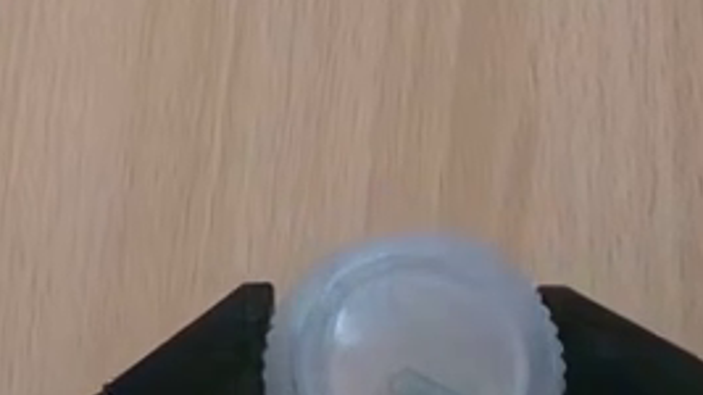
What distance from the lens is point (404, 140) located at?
0.521 feet

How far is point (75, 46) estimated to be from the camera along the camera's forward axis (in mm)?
179

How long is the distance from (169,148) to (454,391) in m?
0.100

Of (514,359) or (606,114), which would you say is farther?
(606,114)

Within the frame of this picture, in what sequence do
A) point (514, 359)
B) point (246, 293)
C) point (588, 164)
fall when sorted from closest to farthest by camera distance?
1. point (514, 359)
2. point (246, 293)
3. point (588, 164)

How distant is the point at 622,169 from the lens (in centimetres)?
15.0

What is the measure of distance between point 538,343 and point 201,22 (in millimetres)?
115

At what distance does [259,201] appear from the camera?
0.525ft

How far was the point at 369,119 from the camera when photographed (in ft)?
0.529

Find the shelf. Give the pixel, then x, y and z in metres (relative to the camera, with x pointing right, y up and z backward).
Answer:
(375, 25), at (0.004, 0.034, -0.167)

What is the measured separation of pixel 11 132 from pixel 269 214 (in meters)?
0.060

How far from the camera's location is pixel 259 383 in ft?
0.293

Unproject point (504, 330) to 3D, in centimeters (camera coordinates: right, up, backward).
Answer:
(1.5, -1.3, -8.4)

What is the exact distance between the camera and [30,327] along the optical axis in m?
0.160

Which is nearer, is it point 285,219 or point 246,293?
point 246,293

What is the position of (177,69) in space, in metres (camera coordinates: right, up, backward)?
(-0.036, 0.026, -0.172)

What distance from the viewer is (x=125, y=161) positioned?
168 millimetres

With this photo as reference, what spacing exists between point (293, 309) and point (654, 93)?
94mm
